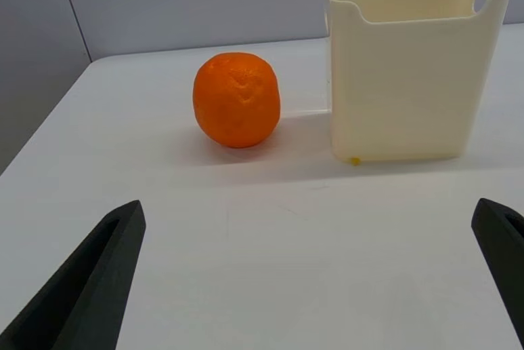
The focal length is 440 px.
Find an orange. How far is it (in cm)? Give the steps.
Location: (235, 95)
Endpoints: (236, 52), (236, 147)
Span in the image = 147 - 52 = 95 px
Physical span ~ 7.6 cm
Distance from the camera = focal length * physical span / span in the image = 440 * 7.6 / 95 = 35.2 cm
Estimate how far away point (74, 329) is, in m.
0.076
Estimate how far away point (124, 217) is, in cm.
11.1
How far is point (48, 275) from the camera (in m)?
0.286
